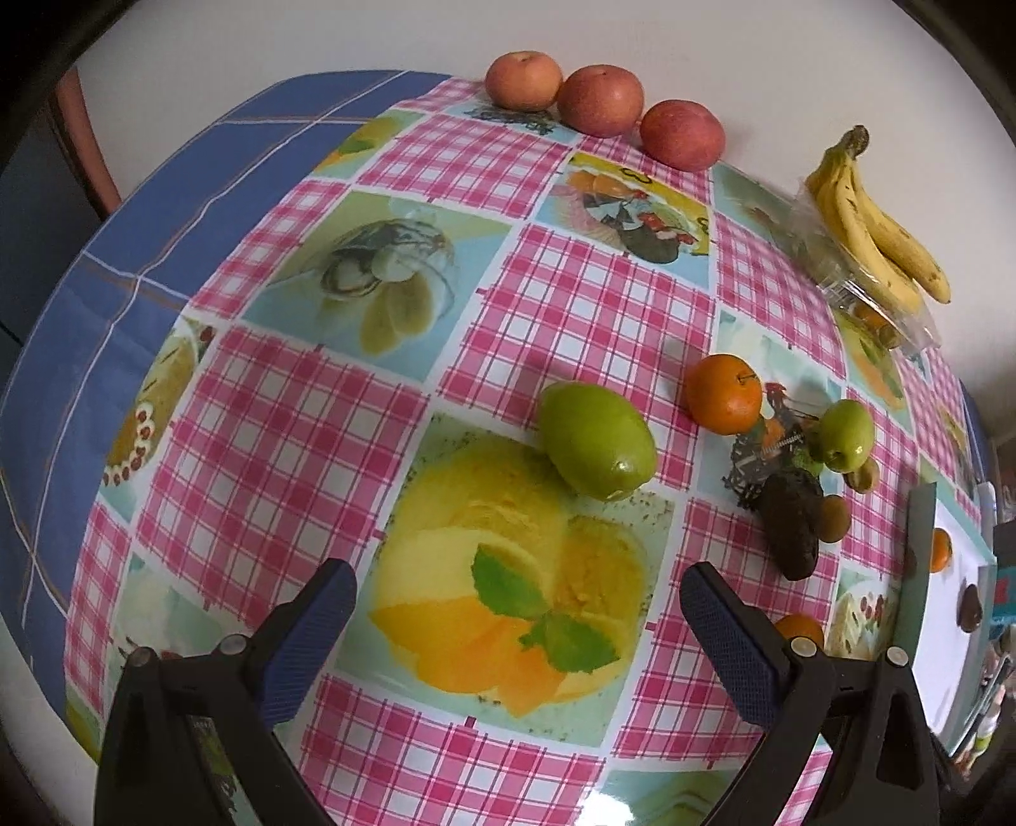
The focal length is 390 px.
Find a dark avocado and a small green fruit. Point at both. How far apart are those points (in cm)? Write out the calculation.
Dark avocado: at (791, 523), depth ≈ 14.0 cm
Small green fruit: at (595, 439), depth ≈ 13.1 cm
Difference in the image plane ≈ 10.3 cm
Depth difference = 14.0 - 13.1 = 0.9 cm
Total distance = √(difference in the image plane² + depth difference²) = √(10.3² + 0.9²) = 10.3 cm
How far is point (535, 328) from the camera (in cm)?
17.8
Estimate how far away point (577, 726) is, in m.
0.125
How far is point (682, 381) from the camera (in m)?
0.182
